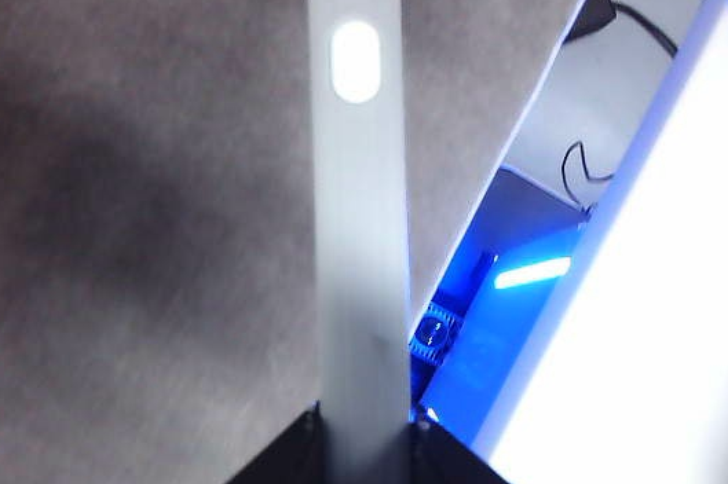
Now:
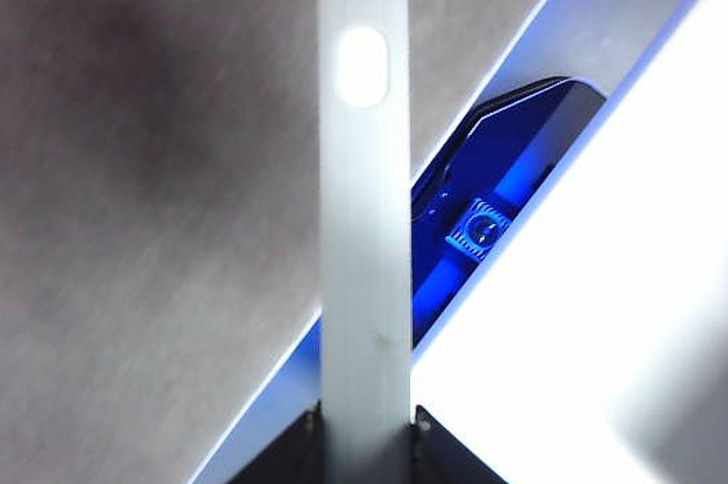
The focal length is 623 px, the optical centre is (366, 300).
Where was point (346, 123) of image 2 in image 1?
moved
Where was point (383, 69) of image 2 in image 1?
moved
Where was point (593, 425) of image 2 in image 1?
out of view
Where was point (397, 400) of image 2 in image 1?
moved
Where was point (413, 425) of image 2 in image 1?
on the gripper
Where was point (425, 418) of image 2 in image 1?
on the gripper
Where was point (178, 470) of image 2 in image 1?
out of view
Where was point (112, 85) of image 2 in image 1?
out of view
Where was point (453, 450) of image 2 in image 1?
on the gripper
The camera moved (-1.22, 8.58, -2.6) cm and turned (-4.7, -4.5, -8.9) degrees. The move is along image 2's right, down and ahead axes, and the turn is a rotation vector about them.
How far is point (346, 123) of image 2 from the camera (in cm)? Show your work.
Match in image 1: it moved, so can't triangulate
Estimated depth ≈ 11.2 cm
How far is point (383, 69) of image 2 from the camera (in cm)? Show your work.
Match in image 1: it moved, so can't triangulate
Estimated depth ≈ 11.2 cm
